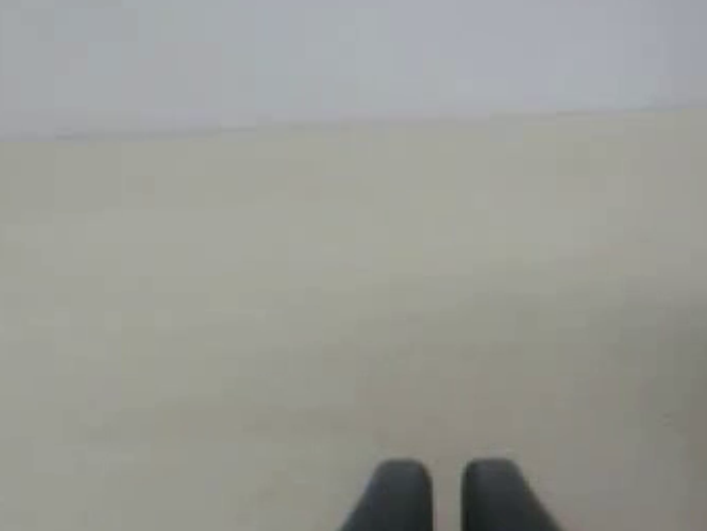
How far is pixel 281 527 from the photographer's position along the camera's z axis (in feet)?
1.181

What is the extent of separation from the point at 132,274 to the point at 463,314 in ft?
0.553

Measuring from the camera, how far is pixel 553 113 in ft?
2.188

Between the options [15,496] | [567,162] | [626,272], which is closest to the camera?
[15,496]

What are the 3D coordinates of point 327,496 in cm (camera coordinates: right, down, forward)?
(-0.9, 8.3, 37.1)

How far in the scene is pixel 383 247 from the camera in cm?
52.9

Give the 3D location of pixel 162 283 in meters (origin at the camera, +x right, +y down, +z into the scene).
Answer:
(-0.093, 0.009, 0.514)

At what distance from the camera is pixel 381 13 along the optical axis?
2.092 ft

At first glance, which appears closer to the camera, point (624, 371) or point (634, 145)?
point (624, 371)

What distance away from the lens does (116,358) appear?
0.459 meters

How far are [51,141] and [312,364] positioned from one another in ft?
1.049

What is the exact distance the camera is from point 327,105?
0.670m

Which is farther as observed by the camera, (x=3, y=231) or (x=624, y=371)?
(x=3, y=231)

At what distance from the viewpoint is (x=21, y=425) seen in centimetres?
42.4

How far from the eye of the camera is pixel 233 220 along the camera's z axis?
568 millimetres

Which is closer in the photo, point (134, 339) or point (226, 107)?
point (134, 339)

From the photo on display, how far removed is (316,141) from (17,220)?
0.599 ft

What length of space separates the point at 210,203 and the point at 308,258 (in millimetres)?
91

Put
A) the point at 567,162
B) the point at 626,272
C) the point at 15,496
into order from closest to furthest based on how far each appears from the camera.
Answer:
1. the point at 15,496
2. the point at 626,272
3. the point at 567,162

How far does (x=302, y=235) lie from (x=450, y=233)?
0.078 meters

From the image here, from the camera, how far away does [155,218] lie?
577 millimetres

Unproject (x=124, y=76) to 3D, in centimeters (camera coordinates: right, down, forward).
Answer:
(-14.1, -11.7, 66.3)
